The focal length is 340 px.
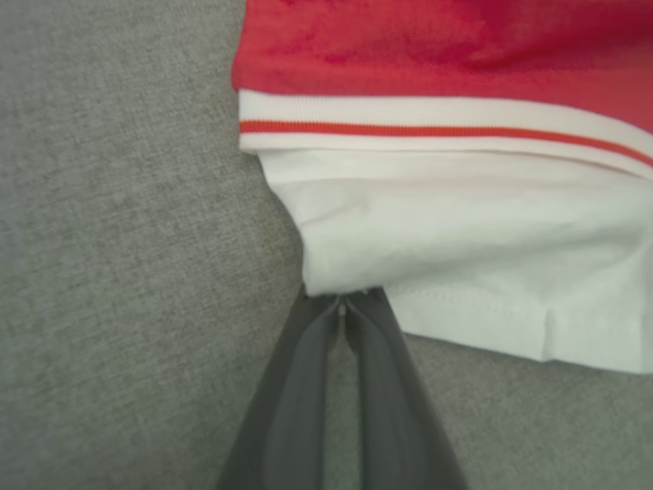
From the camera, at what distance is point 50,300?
3.28 inches

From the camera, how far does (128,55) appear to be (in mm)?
99

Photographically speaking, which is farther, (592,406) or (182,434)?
(592,406)

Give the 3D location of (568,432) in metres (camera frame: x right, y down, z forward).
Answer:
(0.076, 0.059, 0.103)

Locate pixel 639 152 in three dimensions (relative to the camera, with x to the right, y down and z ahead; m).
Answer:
(0.096, -0.028, 0.097)

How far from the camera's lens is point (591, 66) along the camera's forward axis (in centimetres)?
9.9

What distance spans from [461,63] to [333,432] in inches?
4.40

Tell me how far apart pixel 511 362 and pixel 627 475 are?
6.4 cm

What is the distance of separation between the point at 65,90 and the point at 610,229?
0.532ft

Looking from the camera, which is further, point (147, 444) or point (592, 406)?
point (592, 406)

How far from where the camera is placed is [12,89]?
92 mm

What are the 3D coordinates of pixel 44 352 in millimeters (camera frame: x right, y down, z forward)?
(-70, 27, 81)

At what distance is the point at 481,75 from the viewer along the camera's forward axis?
10.0cm

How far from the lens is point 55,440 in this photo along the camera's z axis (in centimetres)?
7.9

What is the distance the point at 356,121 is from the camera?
0.314 ft

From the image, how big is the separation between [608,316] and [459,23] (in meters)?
0.100

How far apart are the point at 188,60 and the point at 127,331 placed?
82 millimetres

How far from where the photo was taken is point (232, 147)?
0.319 ft

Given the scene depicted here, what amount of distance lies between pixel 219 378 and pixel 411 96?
0.314 feet

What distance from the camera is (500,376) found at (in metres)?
0.100
